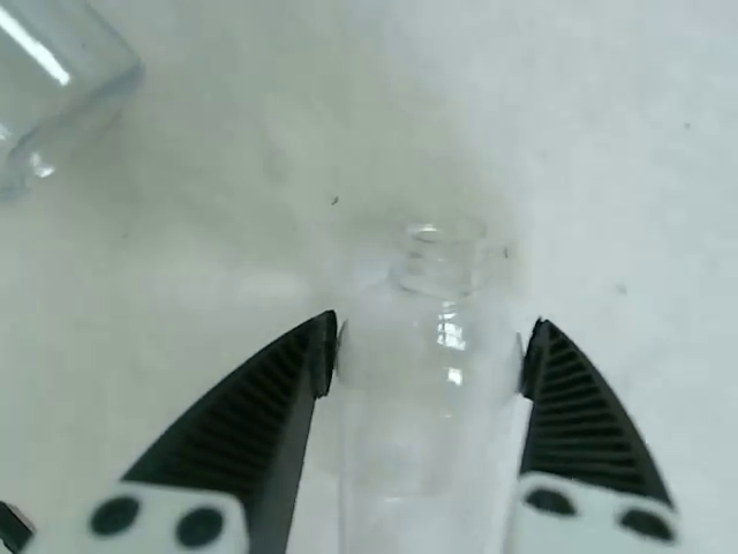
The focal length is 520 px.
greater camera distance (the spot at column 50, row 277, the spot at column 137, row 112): the spot at column 50, row 277
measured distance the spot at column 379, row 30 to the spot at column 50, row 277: 112 millimeters
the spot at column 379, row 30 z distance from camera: 112 millimeters
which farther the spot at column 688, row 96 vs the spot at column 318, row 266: the spot at column 318, row 266
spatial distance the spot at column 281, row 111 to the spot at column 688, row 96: 90 millimeters
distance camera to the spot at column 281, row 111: 120 millimeters
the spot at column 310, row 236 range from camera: 135 millimeters
